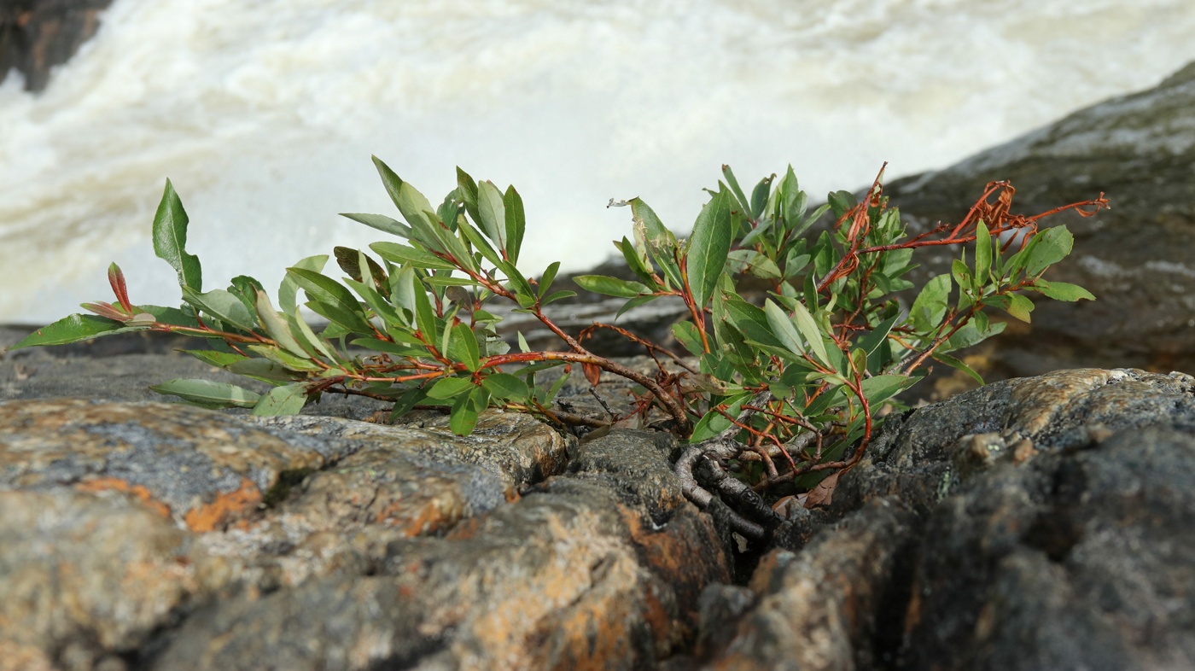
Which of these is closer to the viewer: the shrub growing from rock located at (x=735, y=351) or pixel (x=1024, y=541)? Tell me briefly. Going with pixel (x=1024, y=541).
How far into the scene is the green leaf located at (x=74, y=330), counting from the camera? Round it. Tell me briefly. Somewhere near 49 cm.
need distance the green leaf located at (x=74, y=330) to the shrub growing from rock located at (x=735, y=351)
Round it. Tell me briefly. 30 cm or so.
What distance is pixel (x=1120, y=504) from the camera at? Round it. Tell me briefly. Estimated at 37 cm.
